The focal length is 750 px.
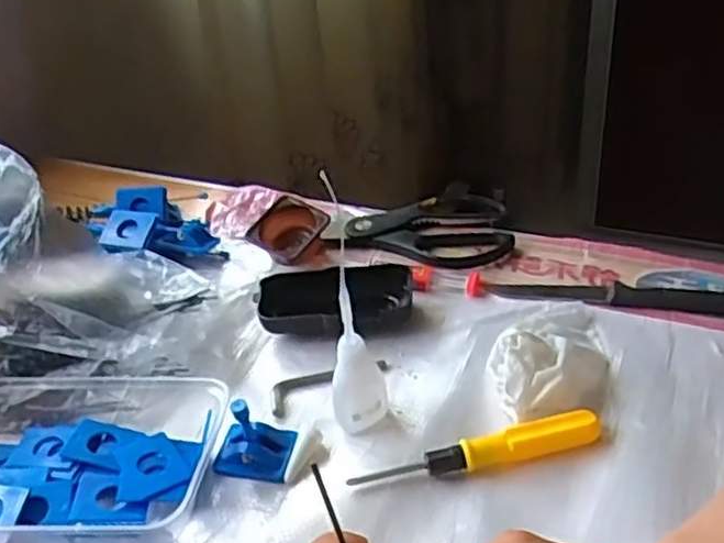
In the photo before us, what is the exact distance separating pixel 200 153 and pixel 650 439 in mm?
1038

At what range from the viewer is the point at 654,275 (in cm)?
55.9

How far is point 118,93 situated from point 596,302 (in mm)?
903

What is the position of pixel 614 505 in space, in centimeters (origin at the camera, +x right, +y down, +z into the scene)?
(13.3, 12.3, 40.1)

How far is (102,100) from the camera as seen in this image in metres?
1.178

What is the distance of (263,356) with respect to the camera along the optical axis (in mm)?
523

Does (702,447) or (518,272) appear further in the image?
(518,272)

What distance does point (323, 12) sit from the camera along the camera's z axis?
1.602 meters

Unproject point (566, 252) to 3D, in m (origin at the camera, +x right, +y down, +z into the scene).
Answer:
(0.159, -0.015, 0.591)

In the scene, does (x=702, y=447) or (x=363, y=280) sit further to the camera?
(x=363, y=280)

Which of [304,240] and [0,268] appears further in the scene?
[304,240]

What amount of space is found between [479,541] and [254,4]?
0.984 meters

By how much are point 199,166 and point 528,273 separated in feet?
2.921

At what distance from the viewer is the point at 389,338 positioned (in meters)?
0.518

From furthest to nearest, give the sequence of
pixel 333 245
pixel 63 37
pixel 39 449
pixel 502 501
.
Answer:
pixel 63 37 → pixel 333 245 → pixel 39 449 → pixel 502 501

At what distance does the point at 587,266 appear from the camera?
57.3cm

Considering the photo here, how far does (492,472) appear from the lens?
1.384ft

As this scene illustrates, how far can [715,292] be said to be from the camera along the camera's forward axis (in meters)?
0.523

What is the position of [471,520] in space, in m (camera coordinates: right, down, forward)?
(0.058, 0.132, 0.401)

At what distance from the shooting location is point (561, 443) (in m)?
0.425

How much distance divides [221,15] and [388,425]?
0.881 m

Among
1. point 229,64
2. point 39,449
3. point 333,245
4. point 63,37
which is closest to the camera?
point 39,449

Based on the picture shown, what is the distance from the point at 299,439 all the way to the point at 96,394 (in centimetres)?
13.5
